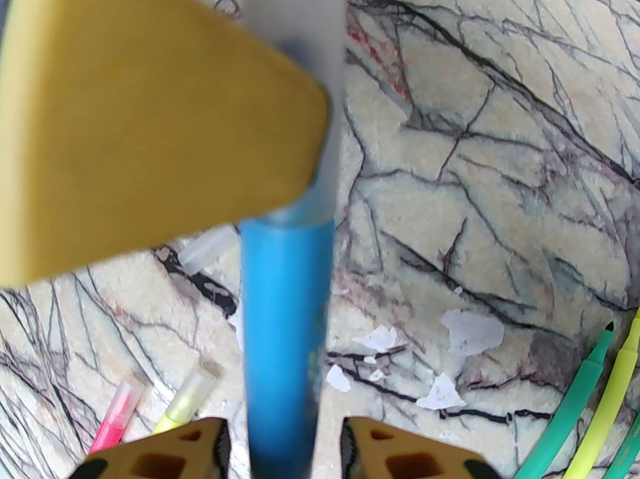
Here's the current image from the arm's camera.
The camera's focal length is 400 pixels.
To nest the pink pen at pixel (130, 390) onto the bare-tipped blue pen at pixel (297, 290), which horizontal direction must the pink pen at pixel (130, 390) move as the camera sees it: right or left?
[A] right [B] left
A
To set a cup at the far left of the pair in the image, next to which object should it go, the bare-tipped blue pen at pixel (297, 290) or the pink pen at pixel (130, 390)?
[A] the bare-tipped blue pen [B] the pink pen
B
